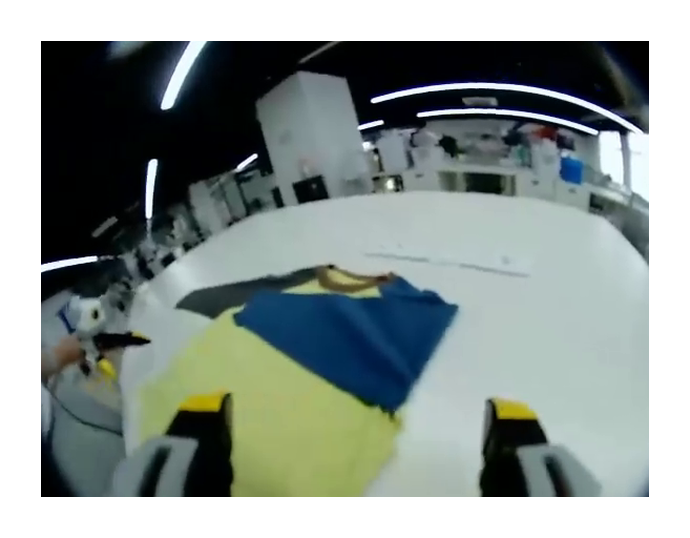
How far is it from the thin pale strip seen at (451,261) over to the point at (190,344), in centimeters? Around 47.0 cm
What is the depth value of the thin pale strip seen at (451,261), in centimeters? Around 33.6 cm
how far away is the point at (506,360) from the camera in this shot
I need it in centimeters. Around 15.4 cm
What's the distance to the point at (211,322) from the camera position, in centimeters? Around 35.8 cm
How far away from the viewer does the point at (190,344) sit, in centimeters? Around 30.0 cm
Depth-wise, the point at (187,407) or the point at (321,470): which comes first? The point at (187,407)
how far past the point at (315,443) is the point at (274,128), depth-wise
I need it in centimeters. Around 246.2 cm
